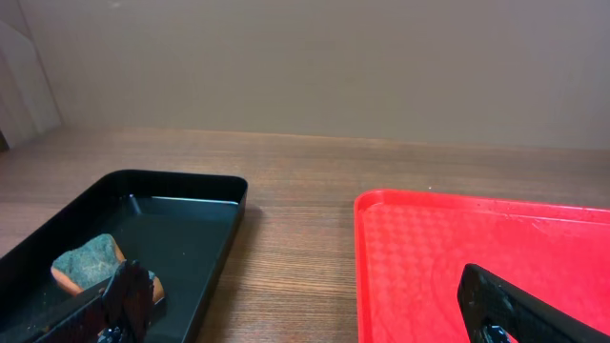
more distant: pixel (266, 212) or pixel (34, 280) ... Pixel (266, 212).
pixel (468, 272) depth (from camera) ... 9.1 centimeters.
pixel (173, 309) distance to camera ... 27.0 centimeters.
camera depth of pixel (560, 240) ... 36.6 centimeters.
